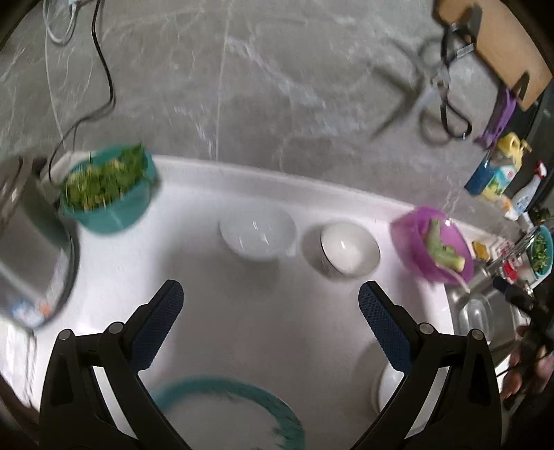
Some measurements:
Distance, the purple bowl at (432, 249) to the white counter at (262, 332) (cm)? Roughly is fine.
36 cm

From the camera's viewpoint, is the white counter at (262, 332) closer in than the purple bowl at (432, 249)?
Yes

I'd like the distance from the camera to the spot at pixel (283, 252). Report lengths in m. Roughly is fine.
0.35 m

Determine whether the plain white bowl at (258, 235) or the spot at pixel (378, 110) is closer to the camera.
The spot at pixel (378, 110)

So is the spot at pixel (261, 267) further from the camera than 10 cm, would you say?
Yes

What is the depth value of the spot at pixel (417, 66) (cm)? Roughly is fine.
20 cm

